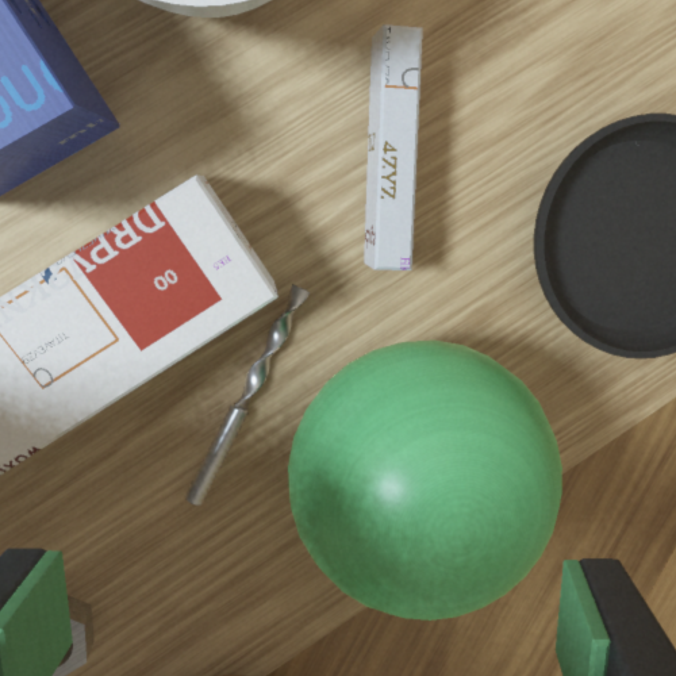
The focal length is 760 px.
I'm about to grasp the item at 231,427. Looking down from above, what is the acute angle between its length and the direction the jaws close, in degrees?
63
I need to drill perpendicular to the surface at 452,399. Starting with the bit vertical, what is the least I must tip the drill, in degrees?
50
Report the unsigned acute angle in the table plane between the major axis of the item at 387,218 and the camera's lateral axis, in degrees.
88
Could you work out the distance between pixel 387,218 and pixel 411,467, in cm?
6.5
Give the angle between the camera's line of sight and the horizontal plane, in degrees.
77
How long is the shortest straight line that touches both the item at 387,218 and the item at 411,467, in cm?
1.8
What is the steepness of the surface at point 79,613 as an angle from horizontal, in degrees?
90
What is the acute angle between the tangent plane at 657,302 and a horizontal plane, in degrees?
0
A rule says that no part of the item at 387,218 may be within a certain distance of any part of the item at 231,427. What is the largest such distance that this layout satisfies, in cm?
1.7
